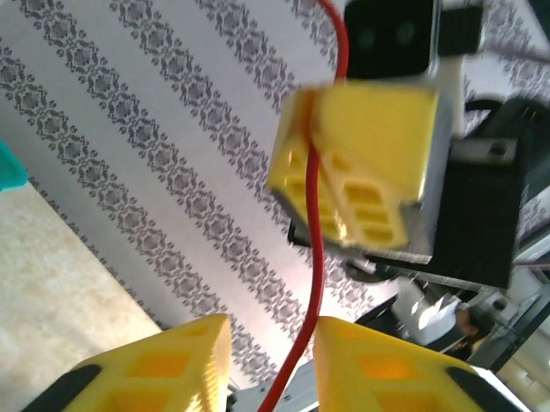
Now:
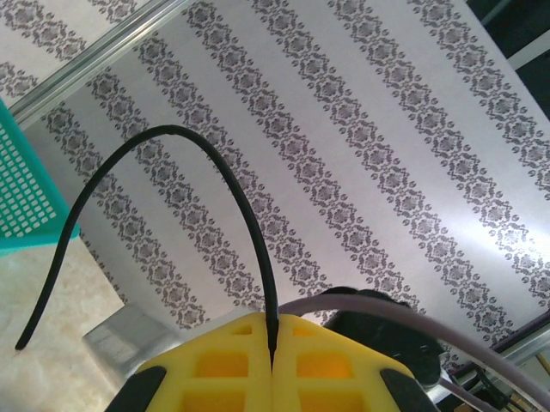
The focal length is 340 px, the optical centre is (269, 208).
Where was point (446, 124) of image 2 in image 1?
hidden
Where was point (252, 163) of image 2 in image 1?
[224, 92]
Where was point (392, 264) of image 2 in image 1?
hidden
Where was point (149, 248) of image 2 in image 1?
[115, 194]
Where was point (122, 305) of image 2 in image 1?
[93, 257]
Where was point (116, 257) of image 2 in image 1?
[79, 207]
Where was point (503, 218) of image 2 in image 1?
hidden
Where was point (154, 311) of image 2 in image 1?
[129, 260]
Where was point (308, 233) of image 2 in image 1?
hidden
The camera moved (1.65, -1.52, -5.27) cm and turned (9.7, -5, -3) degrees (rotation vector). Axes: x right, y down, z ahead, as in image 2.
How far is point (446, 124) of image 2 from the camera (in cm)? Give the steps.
In image 1: hidden, so can't triangulate
Estimated depth ≈ 70.3 cm
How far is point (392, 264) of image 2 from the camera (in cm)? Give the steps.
In image 1: hidden, so can't triangulate
Estimated depth ≈ 72.2 cm
